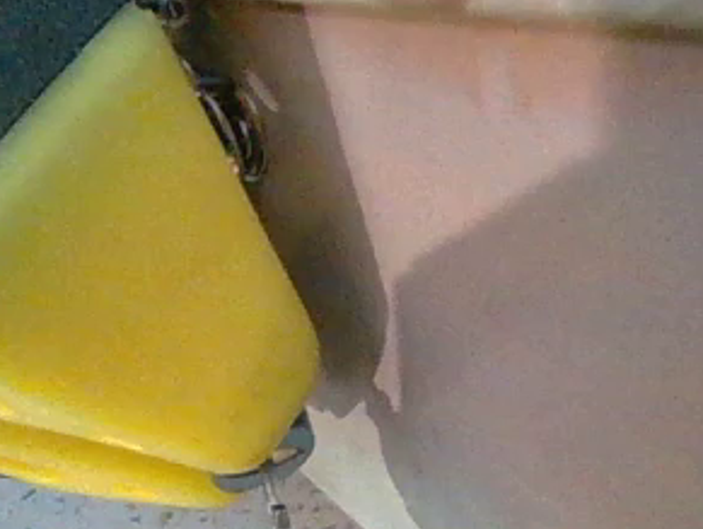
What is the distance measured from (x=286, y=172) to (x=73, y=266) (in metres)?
0.037

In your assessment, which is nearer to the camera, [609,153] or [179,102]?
[609,153]

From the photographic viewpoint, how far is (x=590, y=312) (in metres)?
0.069

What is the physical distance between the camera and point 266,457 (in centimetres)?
9.4

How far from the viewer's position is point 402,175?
0.086 m

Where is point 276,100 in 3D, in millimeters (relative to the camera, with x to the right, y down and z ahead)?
(-8, -18, 102)

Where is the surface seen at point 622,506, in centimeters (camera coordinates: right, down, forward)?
(2.1, 1.9, 7.5)

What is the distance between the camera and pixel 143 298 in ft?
0.265

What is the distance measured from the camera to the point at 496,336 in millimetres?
82

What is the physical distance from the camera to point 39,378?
7.5cm

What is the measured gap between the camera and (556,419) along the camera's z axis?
7.8 cm

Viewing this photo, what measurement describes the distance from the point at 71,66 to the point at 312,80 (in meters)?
0.025

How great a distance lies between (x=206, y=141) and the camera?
0.275 feet

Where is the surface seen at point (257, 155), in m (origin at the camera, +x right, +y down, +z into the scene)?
(-0.011, -0.013, 0.111)

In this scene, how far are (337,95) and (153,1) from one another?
0.106ft

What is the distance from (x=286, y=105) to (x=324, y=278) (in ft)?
0.070

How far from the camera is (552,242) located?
2.75 inches

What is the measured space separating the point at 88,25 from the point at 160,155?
0.041ft

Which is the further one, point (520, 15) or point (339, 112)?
point (339, 112)
